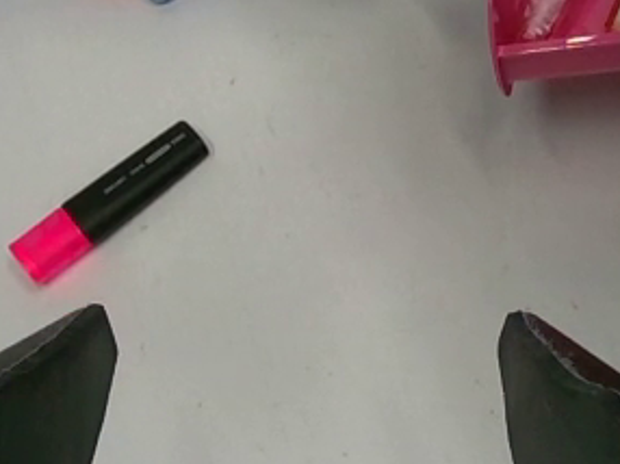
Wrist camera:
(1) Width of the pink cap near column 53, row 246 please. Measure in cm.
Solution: 3.1
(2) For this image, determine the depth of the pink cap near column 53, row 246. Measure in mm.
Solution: 400
